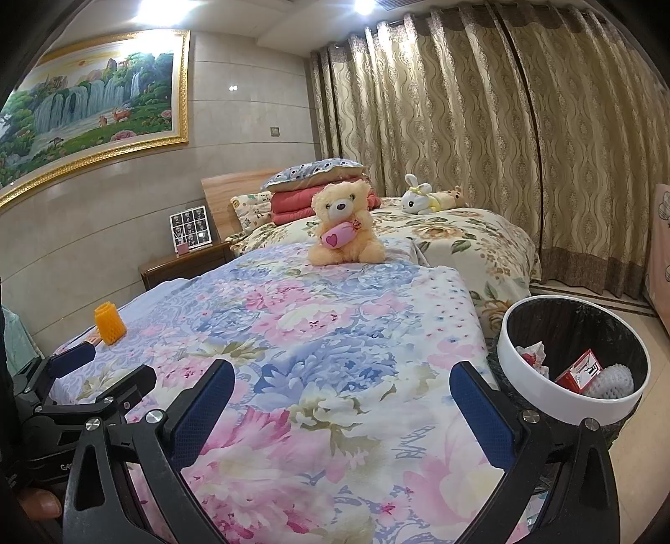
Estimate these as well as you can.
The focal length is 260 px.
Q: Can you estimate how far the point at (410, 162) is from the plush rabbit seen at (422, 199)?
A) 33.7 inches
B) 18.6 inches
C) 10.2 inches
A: A
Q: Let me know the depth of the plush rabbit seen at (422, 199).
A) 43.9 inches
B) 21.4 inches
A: A
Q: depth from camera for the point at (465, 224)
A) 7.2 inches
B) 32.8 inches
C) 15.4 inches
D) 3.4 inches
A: B
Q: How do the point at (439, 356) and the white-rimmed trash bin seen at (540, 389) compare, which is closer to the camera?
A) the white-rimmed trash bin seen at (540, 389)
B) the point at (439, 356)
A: A
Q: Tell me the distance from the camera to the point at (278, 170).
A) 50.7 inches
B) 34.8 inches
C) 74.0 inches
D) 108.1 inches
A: C
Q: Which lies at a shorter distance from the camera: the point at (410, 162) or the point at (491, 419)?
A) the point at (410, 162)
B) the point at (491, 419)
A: B
